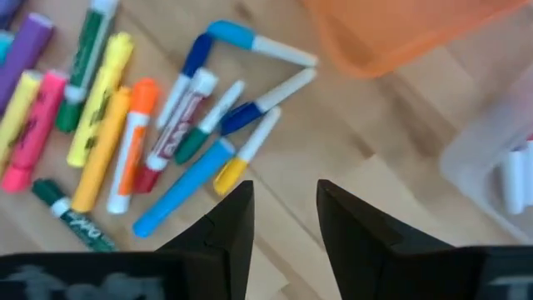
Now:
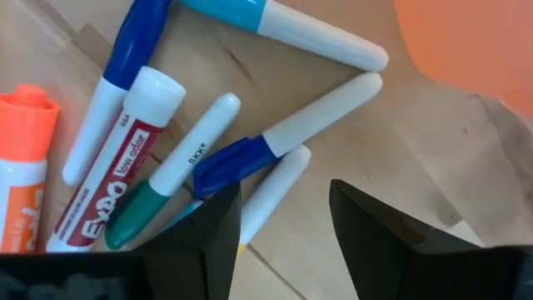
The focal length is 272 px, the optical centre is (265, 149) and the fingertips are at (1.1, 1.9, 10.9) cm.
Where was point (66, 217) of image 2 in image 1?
[158, 141]
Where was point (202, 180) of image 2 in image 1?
[226, 124]
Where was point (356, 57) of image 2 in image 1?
[301, 60]
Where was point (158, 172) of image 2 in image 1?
[204, 121]
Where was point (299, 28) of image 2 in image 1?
[271, 47]
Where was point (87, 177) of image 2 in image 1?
[169, 121]
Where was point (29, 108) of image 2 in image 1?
[147, 88]
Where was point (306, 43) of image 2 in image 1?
[275, 54]
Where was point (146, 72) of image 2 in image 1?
[200, 70]
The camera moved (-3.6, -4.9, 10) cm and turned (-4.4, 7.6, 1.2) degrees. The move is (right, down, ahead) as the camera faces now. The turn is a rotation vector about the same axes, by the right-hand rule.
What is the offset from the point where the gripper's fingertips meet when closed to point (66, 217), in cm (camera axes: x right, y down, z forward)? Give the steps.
Match in image 1: (158, 141)
Lens distortion: small
With the camera's turn undone = (158, 141) rotated by (4.4, -7.6, -1.2) degrees = (113, 122)
Disparity in y = 122 - 217 = -95 px
Pixels from centre = 122 - 149 = -27 px
Depth = (focal length × move down - pixels from centre × move ahead) / disparity = (272 × (-4.9) - (-27) × 10) / (-95) = (-1332.8 - (-270)) / (-95) = -1062.8 / (-95) = 11.2 cm
Right of the camera = (x - centre x) × depth / focal length = (66 - 265) × 11.2 / 272 = -8.2 cm
Down from the camera = (y - centre y) × depth / focal length = (217 - 149) × 11.2 / 272 = 2.8 cm
Offset = (right, down, depth) - fingertips = (-8.2, 2.8, 11.2) - (1.1, 1.9, 10.9) = (-9.3, 0.9, 0.3) cm
Would the fingertips close on that exact spot? no
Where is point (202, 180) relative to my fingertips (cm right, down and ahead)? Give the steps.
Match in image 1: (226, 124)
Lens distortion: small
With the camera's turn undone = (226, 124) rotated by (4.4, -7.6, -1.2) degrees = (187, 103)
Disparity in y = 103 - 180 = -77 px
Pixels from centre = 103 - 149 = -46 px
Depth = (focal length × move down - pixels from centre × move ahead) / disparity = (272 × (-4.9) - (-46) × 10) / (-77) = (-1332.8 - (-460)) / (-77) = -872.8 / (-77) = 11.3 cm
Right of the camera = (x - centre x) × depth / focal length = (202 - 265) × 11.3 / 272 = -2.6 cm
Down from the camera = (y - centre y) × depth / focal length = (180 - 149) × 11.3 / 272 = 1.3 cm
Offset = (right, down, depth) - fingertips = (-2.6, 1.3, 11.3) - (1.1, 1.9, 10.9) = (-3.7, -0.6, 0.4) cm
Would the fingertips close on that exact spot? maybe
